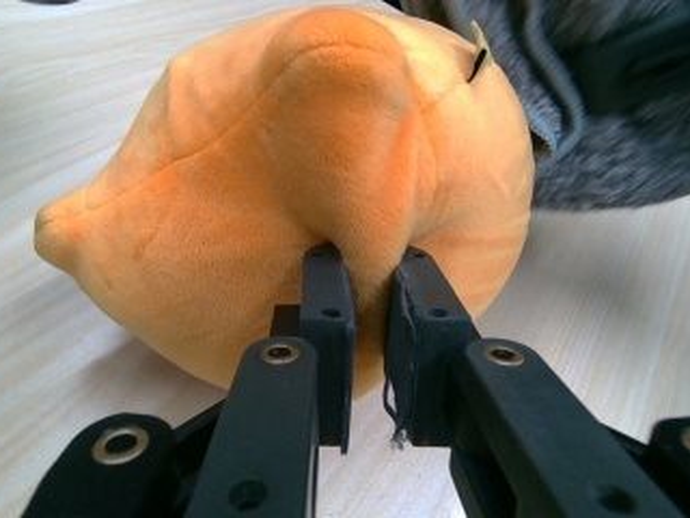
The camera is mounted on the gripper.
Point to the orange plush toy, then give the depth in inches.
<298, 162>, 3.6 in
